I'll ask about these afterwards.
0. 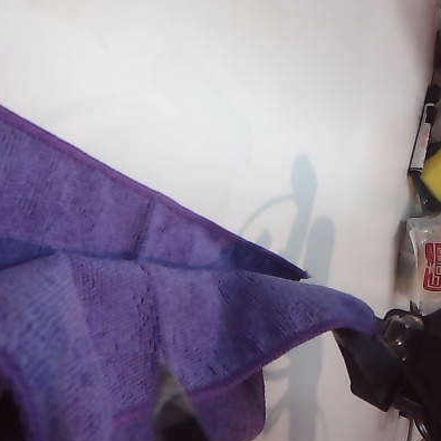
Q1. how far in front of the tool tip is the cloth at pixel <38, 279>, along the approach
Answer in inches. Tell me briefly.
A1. 2.5 in in the pointing direction.

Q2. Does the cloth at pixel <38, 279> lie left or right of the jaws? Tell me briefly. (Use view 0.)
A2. From what I can see, left.

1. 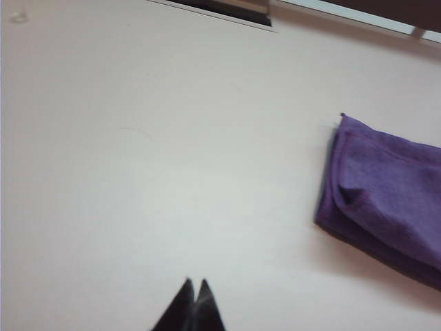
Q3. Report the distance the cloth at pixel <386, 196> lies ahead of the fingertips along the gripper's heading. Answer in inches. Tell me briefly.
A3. 6.3 in forward.

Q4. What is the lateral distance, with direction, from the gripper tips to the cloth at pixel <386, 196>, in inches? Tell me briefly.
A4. 5.7 in right, more or less.

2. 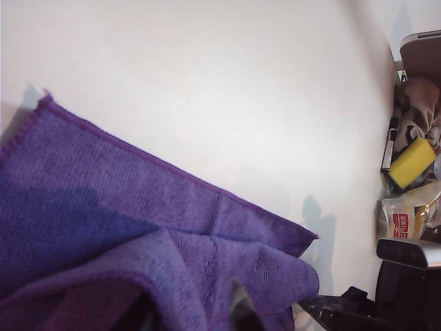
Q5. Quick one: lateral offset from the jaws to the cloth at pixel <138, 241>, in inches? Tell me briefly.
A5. 1.5 in left.

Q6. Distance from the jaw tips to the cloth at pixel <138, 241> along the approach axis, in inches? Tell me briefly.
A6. I'd say 2.3 in.

